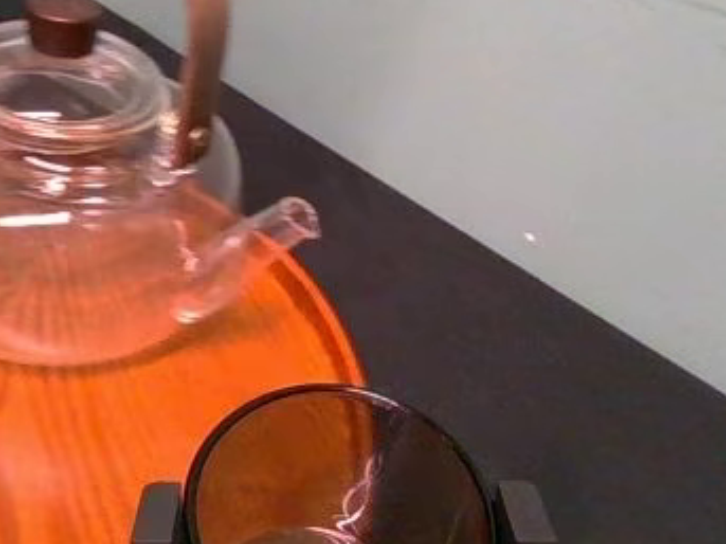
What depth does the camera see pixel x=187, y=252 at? about 29.9 cm
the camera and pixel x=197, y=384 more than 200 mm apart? yes
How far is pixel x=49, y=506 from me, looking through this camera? about 26.3 cm
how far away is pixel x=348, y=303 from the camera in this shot about 39.1 cm
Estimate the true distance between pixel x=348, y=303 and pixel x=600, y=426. about 12.3 cm
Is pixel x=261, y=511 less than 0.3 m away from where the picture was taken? yes
